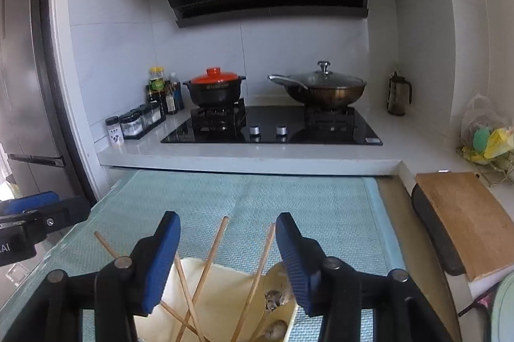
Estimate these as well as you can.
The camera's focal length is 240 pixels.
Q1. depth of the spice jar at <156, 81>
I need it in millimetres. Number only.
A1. 1100

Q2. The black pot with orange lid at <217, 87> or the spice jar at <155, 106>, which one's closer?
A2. black pot with orange lid

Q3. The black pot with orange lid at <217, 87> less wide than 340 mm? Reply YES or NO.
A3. YES

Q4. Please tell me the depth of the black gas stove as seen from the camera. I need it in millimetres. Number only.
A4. 901

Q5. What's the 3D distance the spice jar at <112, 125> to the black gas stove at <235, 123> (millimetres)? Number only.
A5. 467

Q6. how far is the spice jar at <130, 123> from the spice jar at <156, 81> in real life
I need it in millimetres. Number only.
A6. 326

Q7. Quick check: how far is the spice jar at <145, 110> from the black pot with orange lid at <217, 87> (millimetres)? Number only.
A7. 337

